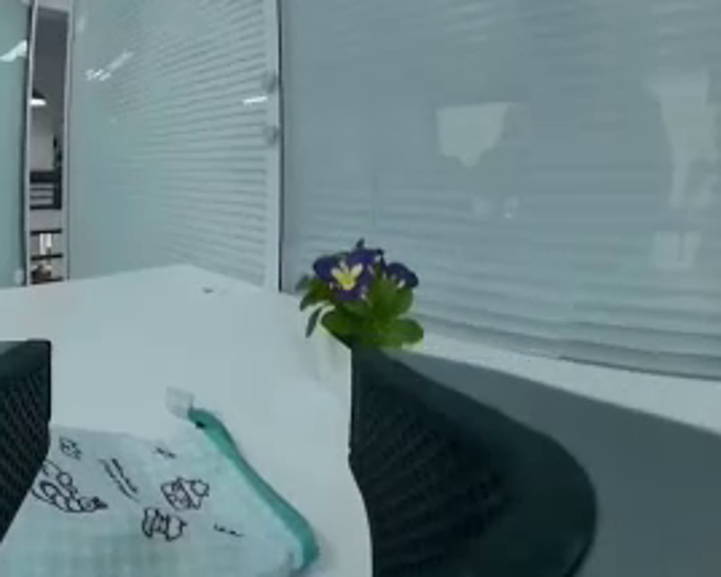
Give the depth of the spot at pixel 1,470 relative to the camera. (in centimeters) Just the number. 6.3
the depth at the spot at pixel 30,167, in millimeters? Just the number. 1652
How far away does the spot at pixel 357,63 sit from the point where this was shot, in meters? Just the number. 0.566
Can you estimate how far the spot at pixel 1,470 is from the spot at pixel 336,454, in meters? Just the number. 0.295
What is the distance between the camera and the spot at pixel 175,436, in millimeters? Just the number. 318
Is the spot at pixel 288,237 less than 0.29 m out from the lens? nope
